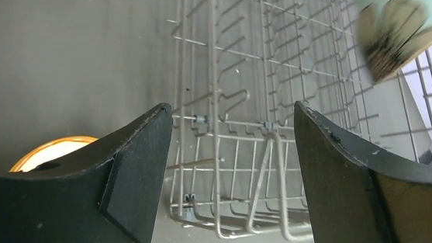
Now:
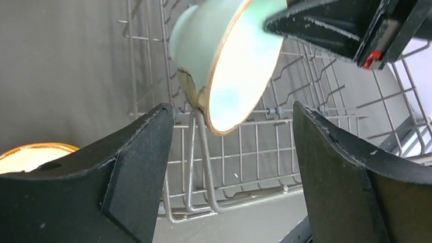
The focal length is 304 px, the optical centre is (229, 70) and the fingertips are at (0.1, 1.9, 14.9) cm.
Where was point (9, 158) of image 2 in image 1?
[39, 154]
